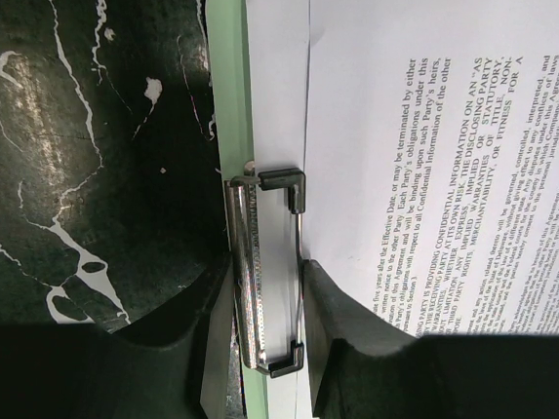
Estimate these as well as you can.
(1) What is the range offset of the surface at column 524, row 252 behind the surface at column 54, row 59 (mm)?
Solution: 80
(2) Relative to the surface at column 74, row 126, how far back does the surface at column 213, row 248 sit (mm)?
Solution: 34
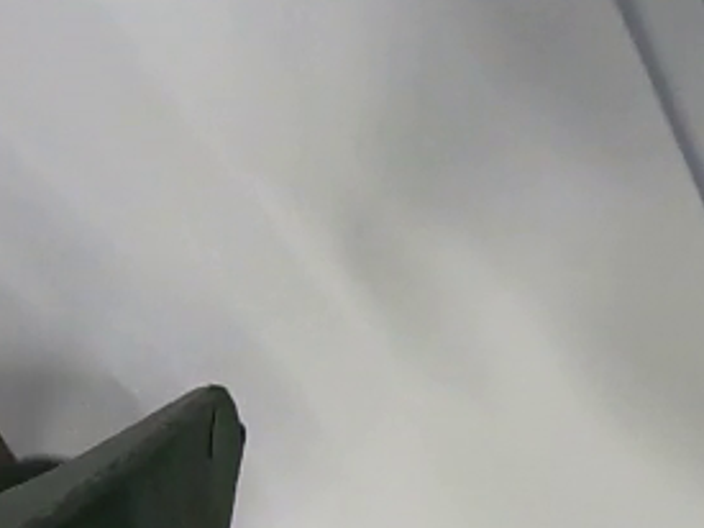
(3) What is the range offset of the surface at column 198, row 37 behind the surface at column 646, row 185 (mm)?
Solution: 39
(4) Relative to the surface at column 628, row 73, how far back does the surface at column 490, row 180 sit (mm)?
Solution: 21
